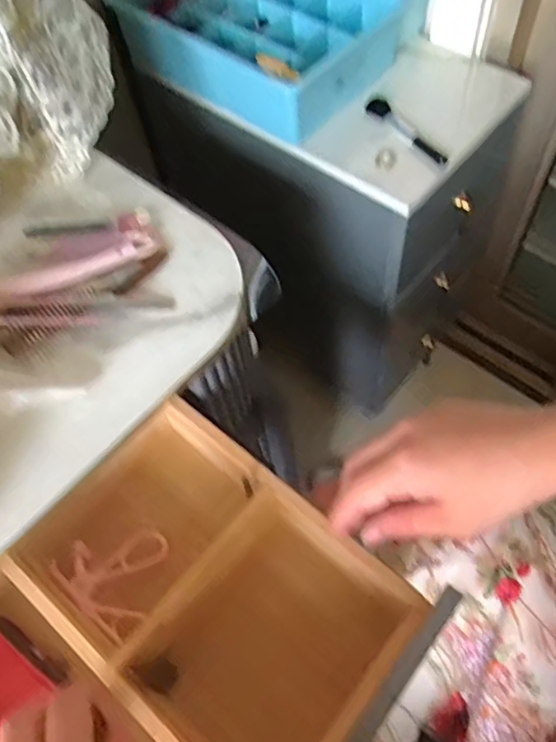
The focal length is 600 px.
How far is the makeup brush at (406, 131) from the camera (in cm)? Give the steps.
Edges: (369, 99), (446, 165)
Real size parallel to the image plane ≈ 10.8 cm
Size in pixels = √((446 − 369)² + (165 − 99)²) = 101 px
Depth = focal length × real size / size in pixels = 600 × 10.8 / 101 = 64.2 cm
